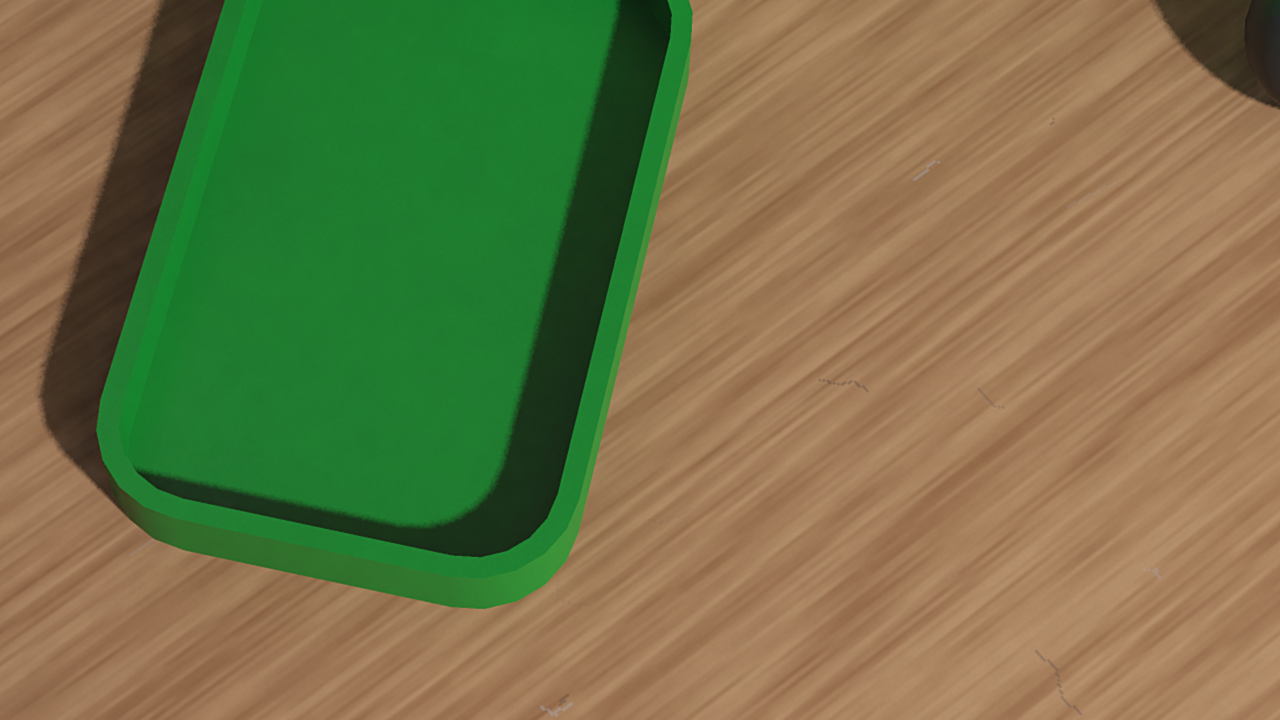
viewer distance to pixel <27, 649> (cm): 75.5
viewer distance to pixel <1229, 441> (cm): 78.2
3D dist pixel <1015, 670> to pixel <295, 186> (cm): 20.3
